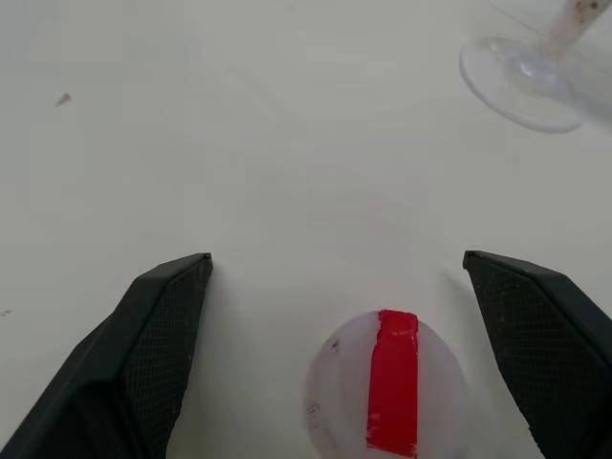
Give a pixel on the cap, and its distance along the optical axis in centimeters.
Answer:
(387, 387), 8.1 centimeters

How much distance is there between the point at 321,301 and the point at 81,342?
0.06 metres

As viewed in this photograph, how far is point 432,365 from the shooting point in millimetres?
89

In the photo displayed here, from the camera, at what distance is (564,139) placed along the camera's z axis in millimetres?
182

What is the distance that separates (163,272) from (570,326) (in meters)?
0.08

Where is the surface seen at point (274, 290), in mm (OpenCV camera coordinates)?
(-8, 17, 107)

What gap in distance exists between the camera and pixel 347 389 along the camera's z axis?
8.3cm

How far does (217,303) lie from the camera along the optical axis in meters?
0.10

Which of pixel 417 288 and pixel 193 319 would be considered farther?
pixel 417 288

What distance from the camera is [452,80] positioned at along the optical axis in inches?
7.37

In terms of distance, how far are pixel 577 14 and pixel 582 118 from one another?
50 millimetres

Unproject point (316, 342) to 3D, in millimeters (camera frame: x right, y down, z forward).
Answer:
(4, 30, 100)

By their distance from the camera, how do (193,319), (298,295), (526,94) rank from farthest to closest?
(526,94) → (298,295) → (193,319)

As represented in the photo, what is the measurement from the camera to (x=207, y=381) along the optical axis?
0.09m

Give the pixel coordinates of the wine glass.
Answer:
(521, 80)

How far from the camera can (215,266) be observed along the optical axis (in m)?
0.11

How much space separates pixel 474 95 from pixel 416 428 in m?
0.17

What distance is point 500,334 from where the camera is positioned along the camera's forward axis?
0.08 m

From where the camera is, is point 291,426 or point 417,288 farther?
point 417,288
